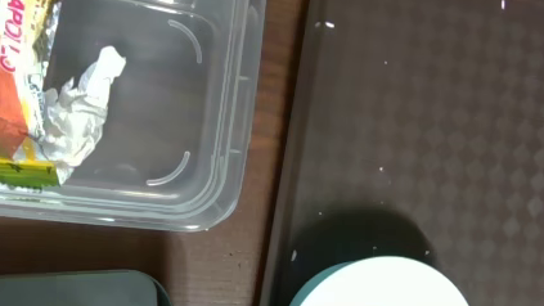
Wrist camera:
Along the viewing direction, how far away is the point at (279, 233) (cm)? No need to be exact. Around 27 cm.
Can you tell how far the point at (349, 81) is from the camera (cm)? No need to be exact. It's 29 cm away.
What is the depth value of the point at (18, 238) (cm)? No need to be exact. The point at (18, 238) sits about 23 cm away.
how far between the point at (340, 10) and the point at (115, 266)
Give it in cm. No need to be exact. Around 22 cm.
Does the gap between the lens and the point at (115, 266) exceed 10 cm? Yes
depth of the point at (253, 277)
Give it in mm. Close to 262 mm.
